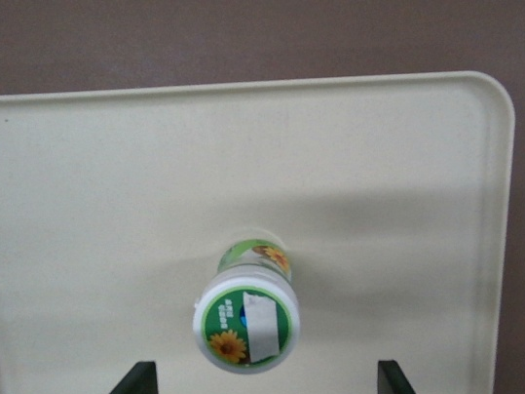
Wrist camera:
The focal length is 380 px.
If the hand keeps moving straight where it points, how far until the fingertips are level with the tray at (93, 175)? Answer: Approx. 0.104 m.
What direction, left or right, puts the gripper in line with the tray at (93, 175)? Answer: Left.
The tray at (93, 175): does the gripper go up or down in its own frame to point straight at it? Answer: Up.
